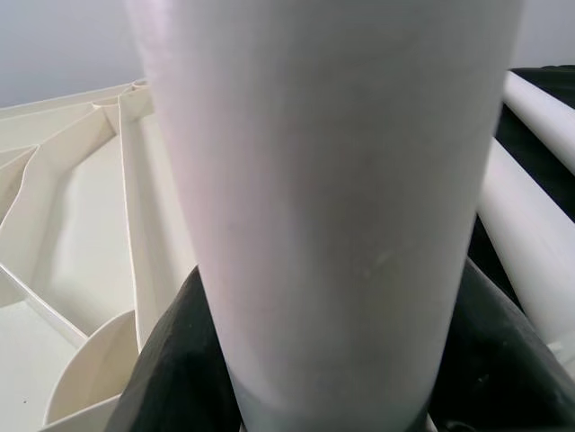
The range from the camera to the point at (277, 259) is 0.06 meters.
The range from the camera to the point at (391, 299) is 0.06 meters.
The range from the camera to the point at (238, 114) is 0.05 meters.
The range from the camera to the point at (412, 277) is 0.06 meters.
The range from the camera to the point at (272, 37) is 0.04 meters.
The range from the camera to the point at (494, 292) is 0.07 meters.
